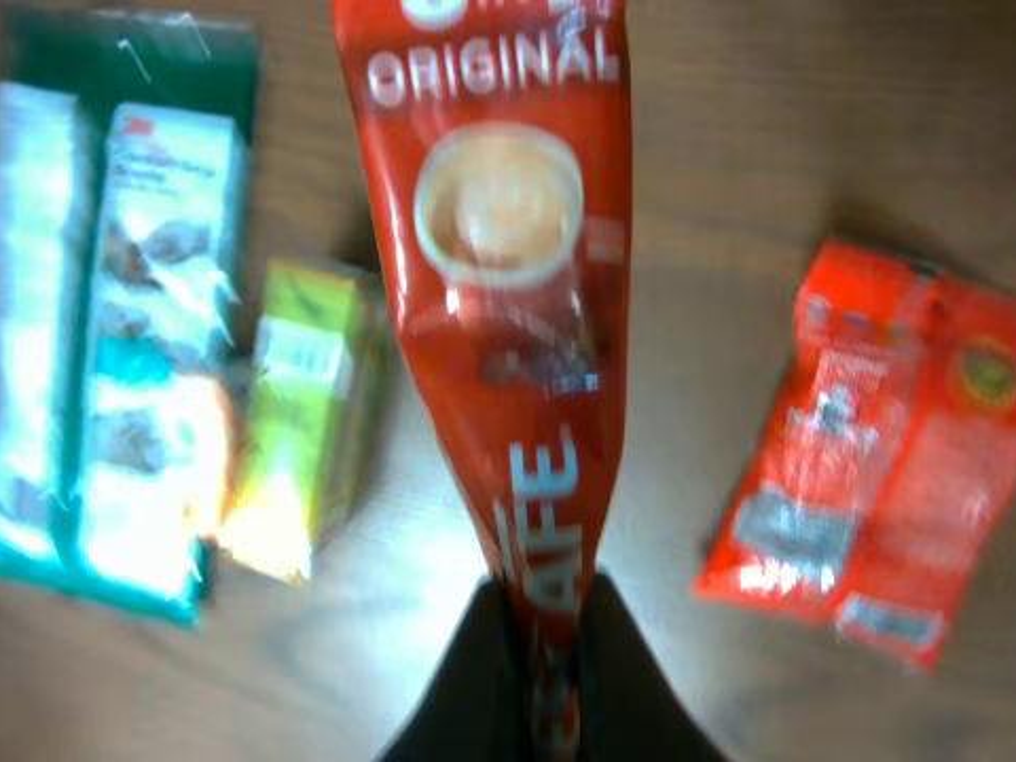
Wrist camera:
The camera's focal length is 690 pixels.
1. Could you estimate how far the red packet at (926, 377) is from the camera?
10.3 inches
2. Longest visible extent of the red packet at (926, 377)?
5.9 inches
